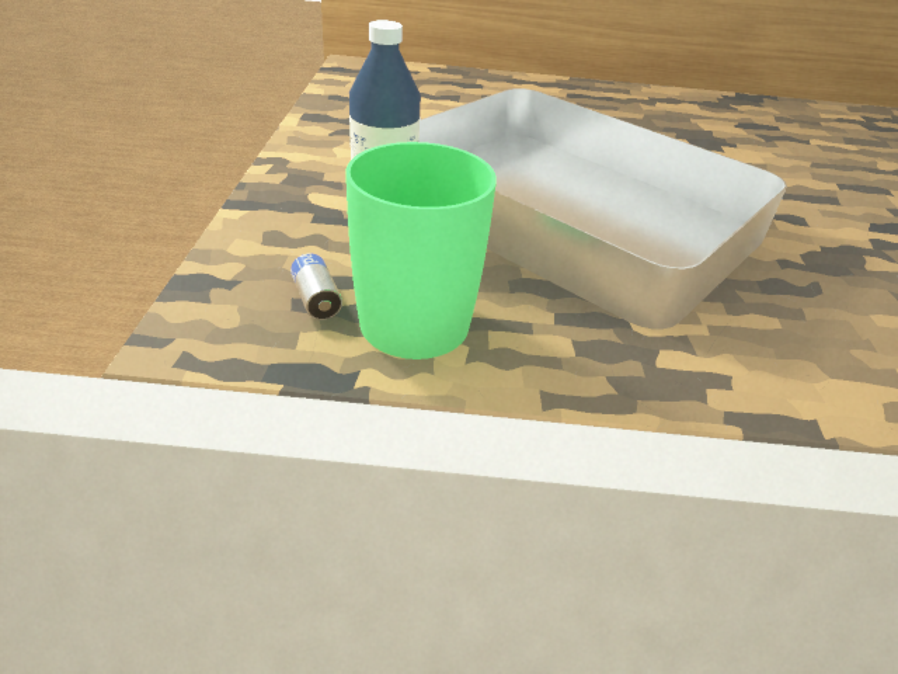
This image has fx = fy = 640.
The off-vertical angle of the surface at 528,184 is 90°.
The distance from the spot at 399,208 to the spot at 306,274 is 0.162 m.
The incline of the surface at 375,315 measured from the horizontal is 85°.
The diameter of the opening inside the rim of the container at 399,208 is 0.108 m.
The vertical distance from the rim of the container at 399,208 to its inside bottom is 0.140 m.
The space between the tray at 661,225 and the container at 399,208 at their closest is 0.093 m.
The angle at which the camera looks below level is 39°.
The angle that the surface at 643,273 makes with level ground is 90°.
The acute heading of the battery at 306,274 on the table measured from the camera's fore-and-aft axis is 26°.
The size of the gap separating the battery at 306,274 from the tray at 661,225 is 0.163 m.
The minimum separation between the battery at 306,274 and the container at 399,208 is 0.014 m.
